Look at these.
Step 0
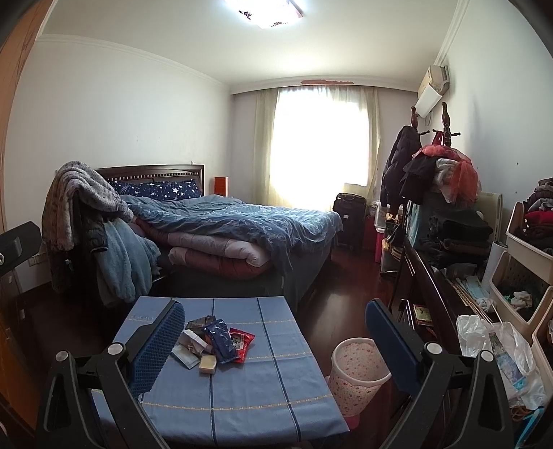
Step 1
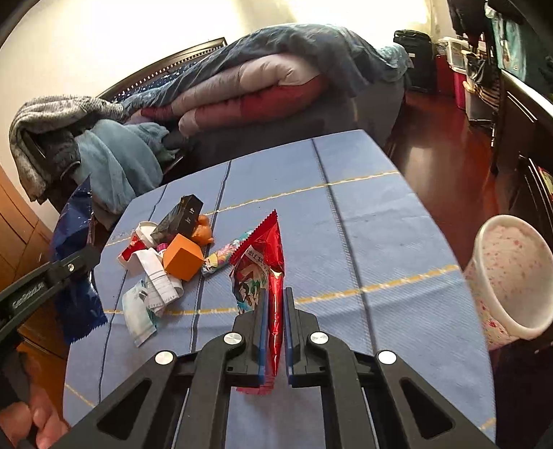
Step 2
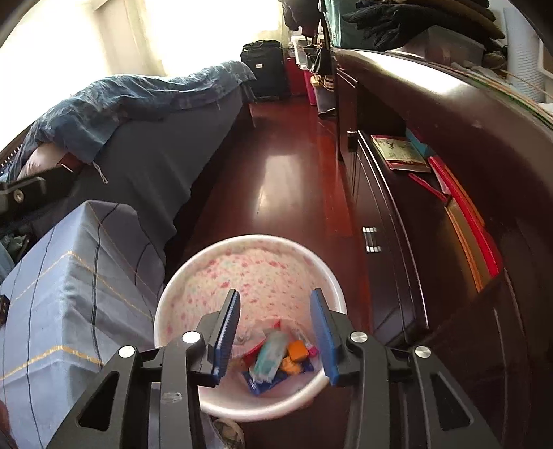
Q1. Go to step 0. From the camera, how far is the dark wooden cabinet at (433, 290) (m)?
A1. about 0.7 m

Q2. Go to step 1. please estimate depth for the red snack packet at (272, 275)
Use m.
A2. about 0.1 m

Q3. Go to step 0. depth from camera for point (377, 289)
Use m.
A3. about 1.9 m

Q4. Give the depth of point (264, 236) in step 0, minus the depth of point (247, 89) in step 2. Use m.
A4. -0.7 m

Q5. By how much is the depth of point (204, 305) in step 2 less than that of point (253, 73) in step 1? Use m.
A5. 0.1 m

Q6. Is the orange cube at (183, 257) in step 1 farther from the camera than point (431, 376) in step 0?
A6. yes

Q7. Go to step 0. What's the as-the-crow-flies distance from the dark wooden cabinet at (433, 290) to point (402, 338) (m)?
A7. about 0.8 m

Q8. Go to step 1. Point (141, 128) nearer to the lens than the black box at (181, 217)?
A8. no

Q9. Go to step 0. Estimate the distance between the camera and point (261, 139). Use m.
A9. about 3.5 m

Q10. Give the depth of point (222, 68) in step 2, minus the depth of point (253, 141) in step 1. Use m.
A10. 0.5 m

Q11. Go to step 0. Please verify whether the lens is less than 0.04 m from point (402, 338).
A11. no

